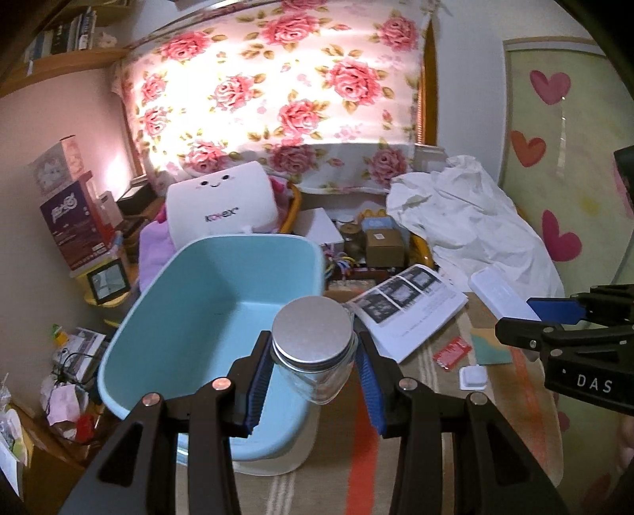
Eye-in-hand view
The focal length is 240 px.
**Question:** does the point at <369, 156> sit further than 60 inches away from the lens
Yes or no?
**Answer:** no

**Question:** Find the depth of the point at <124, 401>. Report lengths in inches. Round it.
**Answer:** around 8 inches

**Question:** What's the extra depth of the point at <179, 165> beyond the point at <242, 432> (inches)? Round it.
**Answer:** around 34 inches

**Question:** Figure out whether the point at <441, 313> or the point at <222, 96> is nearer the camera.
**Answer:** the point at <441, 313>

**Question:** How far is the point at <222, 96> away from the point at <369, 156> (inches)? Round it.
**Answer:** around 27 inches

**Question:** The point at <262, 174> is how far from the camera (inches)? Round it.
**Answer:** around 29 inches

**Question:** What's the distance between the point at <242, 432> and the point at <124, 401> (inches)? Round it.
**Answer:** around 11 inches

